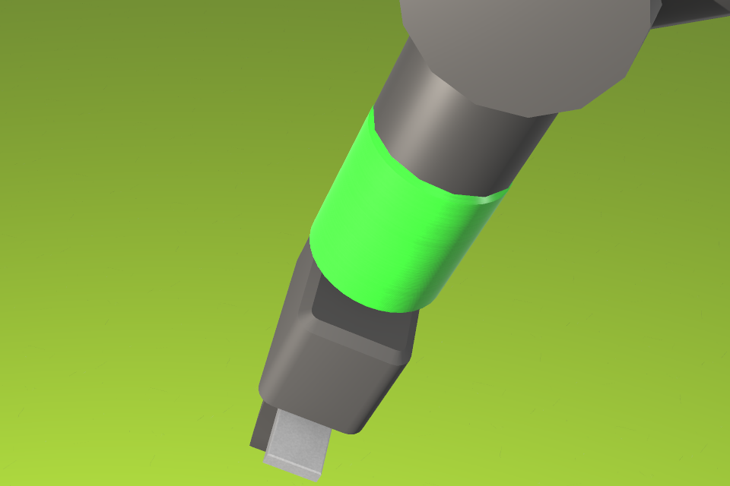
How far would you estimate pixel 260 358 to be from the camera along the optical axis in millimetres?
1719

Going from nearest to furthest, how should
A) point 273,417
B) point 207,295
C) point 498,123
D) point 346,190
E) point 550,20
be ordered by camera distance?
point 550,20 → point 498,123 → point 346,190 → point 273,417 → point 207,295

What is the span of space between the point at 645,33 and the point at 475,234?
0.339ft

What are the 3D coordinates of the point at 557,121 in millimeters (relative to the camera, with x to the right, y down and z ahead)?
(429, -270, 2375)

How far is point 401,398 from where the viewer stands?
5.445 feet

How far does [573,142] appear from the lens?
2.307 meters

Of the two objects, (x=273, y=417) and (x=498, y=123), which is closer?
(x=498, y=123)

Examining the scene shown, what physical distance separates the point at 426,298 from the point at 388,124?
6.9 centimetres

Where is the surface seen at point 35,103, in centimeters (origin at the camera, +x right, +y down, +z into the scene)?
(-72.3, -30.6, 234.2)

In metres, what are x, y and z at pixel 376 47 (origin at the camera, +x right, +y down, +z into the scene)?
(0.029, -0.483, 2.634)

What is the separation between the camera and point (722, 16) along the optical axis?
0.876 ft

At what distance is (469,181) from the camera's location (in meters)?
0.310

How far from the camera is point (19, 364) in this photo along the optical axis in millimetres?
1685

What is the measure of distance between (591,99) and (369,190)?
0.276 feet

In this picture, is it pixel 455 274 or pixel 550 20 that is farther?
pixel 455 274

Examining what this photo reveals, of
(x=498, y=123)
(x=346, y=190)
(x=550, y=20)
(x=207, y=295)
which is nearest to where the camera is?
(x=550, y=20)

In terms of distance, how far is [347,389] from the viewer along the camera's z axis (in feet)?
1.174

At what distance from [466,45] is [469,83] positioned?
0.010 meters

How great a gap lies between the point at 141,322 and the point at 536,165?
2.973ft

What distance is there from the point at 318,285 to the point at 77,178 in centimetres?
185.3

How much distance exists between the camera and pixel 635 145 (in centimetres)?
230.7

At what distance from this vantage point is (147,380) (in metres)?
1.668
